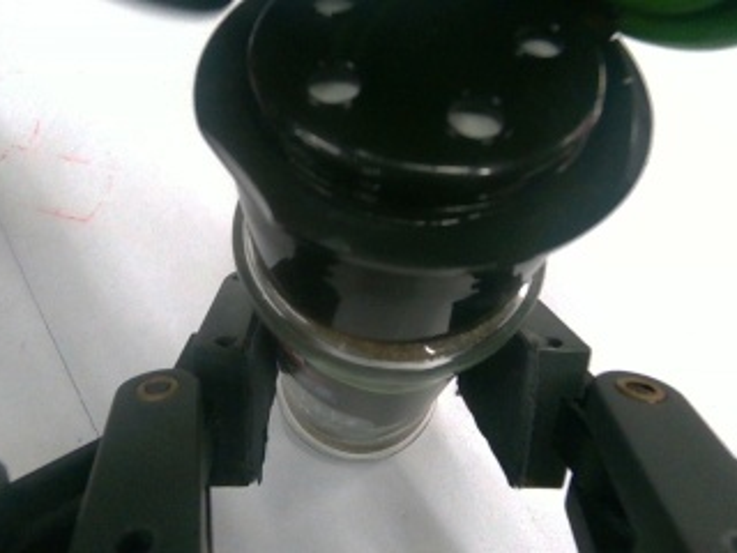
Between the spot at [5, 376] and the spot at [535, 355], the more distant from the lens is the spot at [5, 376].
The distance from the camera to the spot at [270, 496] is 12.0 centimeters.
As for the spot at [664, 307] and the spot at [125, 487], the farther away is the spot at [664, 307].
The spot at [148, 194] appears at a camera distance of 15.9 centimeters.
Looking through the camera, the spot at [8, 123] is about 16.8 centimeters away.
